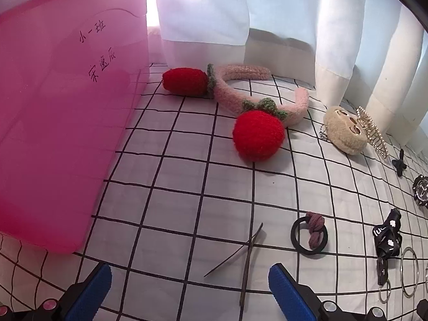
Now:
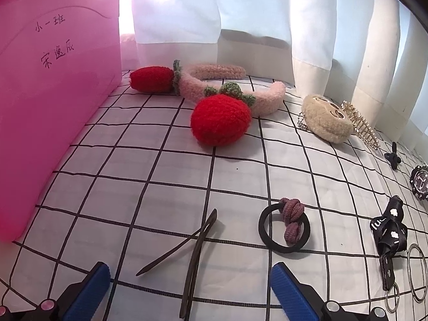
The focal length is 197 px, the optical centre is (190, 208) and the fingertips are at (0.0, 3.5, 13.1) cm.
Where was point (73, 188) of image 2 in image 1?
[129, 199]
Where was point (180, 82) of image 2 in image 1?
[216, 89]
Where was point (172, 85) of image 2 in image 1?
[206, 90]
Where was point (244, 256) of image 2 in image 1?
[280, 257]
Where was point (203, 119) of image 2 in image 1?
[248, 139]
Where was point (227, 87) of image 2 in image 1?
[265, 103]
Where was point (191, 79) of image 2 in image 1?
[228, 88]
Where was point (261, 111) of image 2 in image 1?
[290, 122]
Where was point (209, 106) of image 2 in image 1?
[252, 126]
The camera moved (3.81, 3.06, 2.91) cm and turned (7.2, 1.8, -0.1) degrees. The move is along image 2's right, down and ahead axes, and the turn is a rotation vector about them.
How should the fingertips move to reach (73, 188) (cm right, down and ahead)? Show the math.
Match in image 1: (129, 199)
Lens distortion: too large to triangulate
Depth by eye ≈ 14.7 cm
Right of the camera ≈ -10.1 cm
Down from the camera ≈ -1.8 cm
From the fingertips = (right, down, depth) − fingertips = (-10.1, -1.8, 14.7) − (0.0, 3.5, 13.1) = (-10.1, -5.3, 1.6) cm
Between the fingers? no
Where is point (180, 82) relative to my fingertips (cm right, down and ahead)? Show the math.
Match in image 1: (216, 89)
Lens distortion: too large to triangulate
Depth by eye ≈ 20.2 cm
Right of the camera ≈ -1.2 cm
Down from the camera ≈ -15.3 cm
From the fingertips = (right, down, depth) − fingertips = (-1.2, -15.3, 20.2) − (0.0, 3.5, 13.1) = (-1.2, -18.8, 7.1) cm
Between the fingers? no
